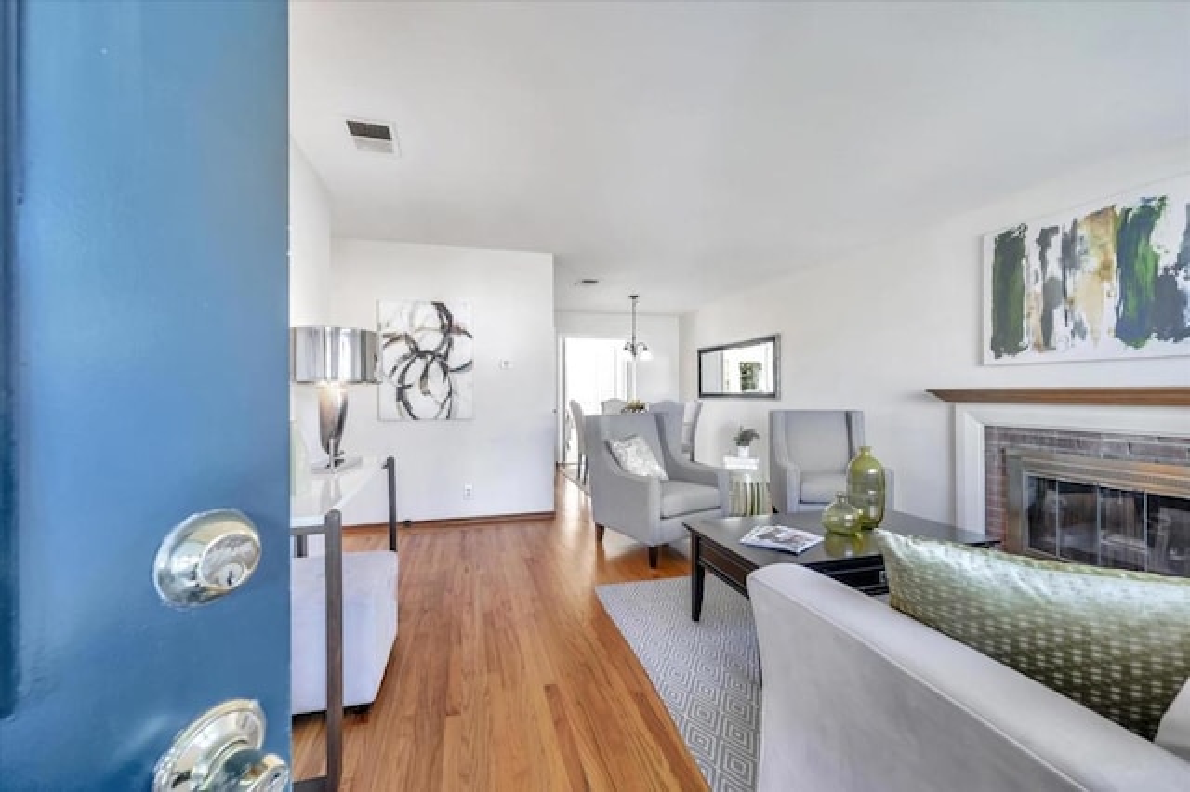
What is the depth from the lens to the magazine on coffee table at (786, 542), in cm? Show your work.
Edges: (740, 540), (823, 539)
Real size across the view ≈ 33.8 cm
Size in the image = sqrt((823 - 740)^2 + (540 - 539)^2) = 83 px
Focal length ≈ 490 px
Depth = focal length * real size / size in the image = 490 * 33.8 / 83 = 199.5 cm
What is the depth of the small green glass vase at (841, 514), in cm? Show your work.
Edges: (843, 492), (843, 536)
Real size across the view ≈ 18.4 cm
Size in the image = 536 - 492 = 44 px
Depth = focal length * real size / size in the image = 490 * 18.4 / 44 = 204.9 cm
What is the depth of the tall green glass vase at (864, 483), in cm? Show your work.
Edges: (866, 446), (866, 529)
Real size across the view ≈ 36.5 cm
Size in the image = 529 - 446 = 83 px
Depth = focal length * real size / size in the image = 490 * 36.5 / 83 = 215.5 cm
